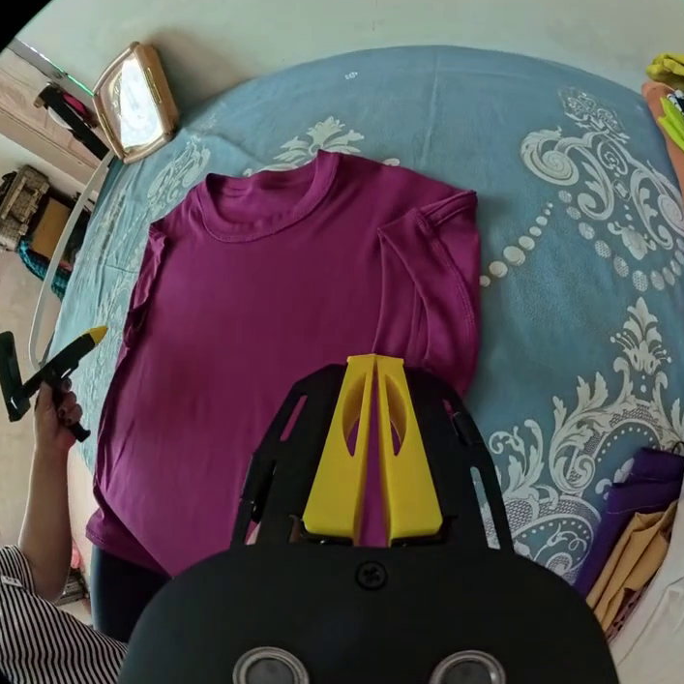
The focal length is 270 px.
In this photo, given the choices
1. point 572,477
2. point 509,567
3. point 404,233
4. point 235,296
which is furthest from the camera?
point 235,296

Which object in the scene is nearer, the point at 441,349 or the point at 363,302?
the point at 441,349

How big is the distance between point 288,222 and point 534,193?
332 mm

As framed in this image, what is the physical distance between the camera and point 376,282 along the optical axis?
30.3 centimetres

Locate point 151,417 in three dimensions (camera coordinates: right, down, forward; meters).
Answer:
(-0.337, 0.122, 0.401)

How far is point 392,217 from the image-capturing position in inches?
12.31

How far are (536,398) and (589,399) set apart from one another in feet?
0.193

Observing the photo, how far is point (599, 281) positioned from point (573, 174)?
16.4 centimetres

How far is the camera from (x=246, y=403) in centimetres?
32.9

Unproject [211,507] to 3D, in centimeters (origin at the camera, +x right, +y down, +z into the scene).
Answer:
(-19.0, 22.6, 31.6)

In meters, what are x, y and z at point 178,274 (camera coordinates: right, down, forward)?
(-0.304, -0.129, 0.454)

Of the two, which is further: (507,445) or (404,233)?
(404,233)

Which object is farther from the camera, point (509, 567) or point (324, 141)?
point (324, 141)

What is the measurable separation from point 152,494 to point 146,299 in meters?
0.367

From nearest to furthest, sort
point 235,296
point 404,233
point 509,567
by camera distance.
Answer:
point 509,567, point 404,233, point 235,296

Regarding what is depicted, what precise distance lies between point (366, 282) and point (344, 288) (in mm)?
26

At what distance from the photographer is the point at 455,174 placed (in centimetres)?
30.2

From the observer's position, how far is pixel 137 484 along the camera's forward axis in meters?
0.388

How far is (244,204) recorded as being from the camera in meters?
0.420

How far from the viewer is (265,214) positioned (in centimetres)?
39.8

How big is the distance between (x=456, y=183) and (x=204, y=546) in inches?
24.23

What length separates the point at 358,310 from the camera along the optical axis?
0.303 metres

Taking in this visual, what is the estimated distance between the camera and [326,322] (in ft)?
1.031
